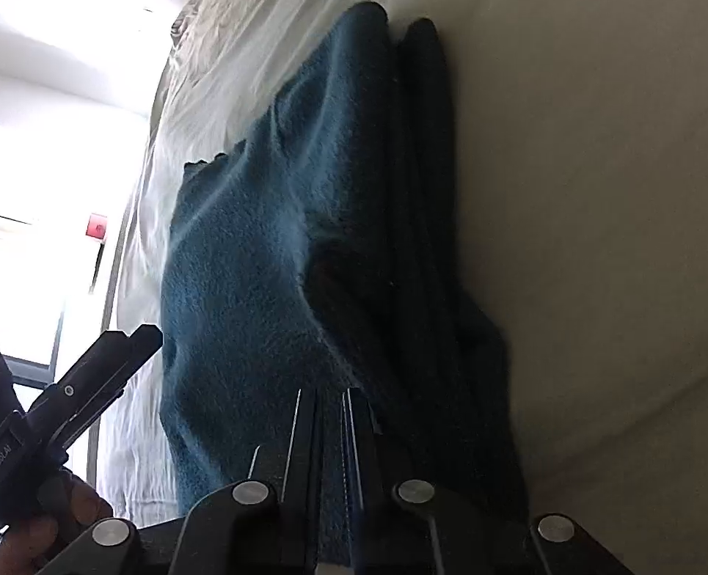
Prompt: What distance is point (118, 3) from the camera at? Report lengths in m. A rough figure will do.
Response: 1.57 m.

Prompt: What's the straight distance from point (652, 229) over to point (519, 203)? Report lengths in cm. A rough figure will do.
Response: 5 cm.

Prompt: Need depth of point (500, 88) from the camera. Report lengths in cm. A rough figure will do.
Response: 16 cm.

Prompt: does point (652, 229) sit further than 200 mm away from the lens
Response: No.

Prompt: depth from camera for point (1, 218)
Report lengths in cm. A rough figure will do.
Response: 221 cm.

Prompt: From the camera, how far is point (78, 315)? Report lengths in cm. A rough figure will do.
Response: 253 cm.

